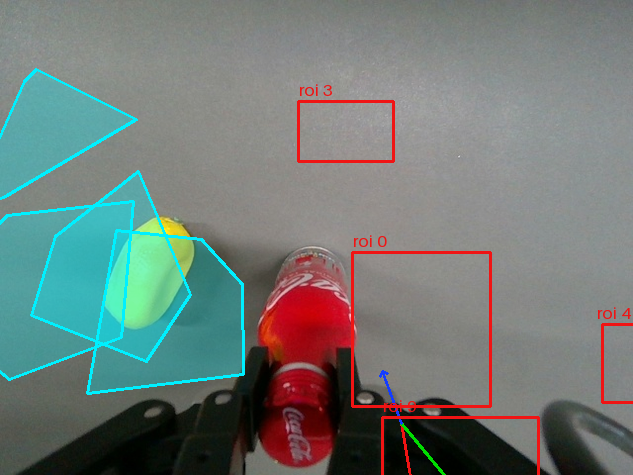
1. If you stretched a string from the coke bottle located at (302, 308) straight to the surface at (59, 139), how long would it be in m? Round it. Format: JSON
{"result_m": 0.22}
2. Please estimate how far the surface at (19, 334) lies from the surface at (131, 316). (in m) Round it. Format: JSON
{"result_m": 0.12}
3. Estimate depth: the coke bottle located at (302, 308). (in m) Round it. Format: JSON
{"result_m": 0.17}
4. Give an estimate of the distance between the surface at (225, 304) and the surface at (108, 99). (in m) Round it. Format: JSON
{"result_m": 0.17}
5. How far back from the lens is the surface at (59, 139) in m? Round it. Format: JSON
{"result_m": 0.27}
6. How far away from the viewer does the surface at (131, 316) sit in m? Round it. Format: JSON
{"result_m": 0.25}
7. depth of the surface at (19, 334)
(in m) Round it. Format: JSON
{"result_m": 0.29}
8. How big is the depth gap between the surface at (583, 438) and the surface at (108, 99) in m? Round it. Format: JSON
{"result_m": 0.07}
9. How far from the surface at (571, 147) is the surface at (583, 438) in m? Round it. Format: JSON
{"result_m": 0.25}
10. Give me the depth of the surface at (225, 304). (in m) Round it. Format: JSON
{"result_m": 0.29}
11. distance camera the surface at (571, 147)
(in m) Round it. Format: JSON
{"result_m": 0.29}
